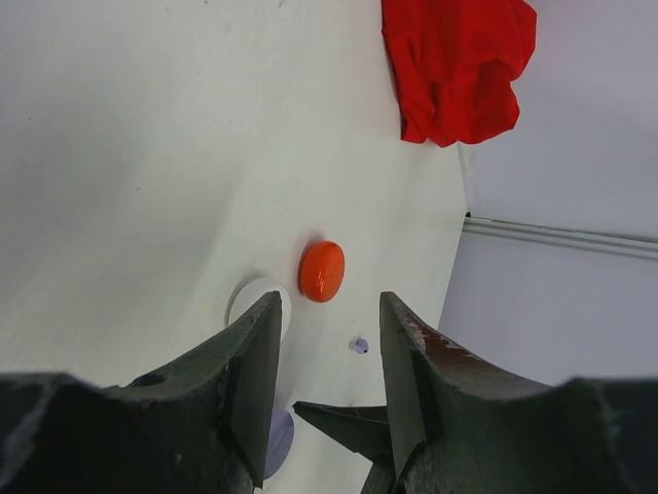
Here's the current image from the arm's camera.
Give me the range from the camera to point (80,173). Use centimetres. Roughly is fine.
15 cm
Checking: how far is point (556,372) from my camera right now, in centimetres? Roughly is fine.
82 cm
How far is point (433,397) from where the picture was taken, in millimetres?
71 mm
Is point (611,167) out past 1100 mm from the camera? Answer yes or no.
No
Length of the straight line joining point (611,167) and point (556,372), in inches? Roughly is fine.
17 in
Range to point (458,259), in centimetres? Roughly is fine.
98 cm
